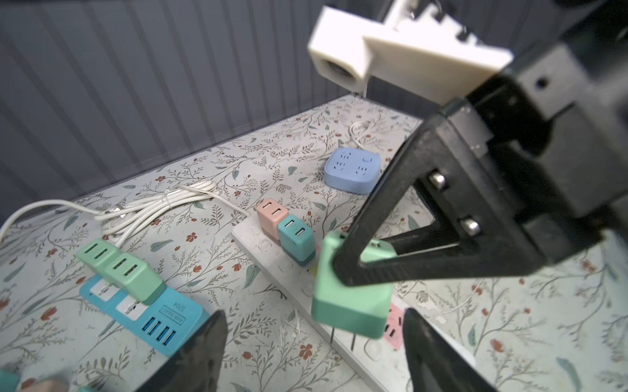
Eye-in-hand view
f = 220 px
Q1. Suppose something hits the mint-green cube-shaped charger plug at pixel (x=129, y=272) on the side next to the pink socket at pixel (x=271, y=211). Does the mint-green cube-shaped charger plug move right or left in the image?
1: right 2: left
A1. 2

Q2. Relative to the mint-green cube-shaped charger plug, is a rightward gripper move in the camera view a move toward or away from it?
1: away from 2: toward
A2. 1

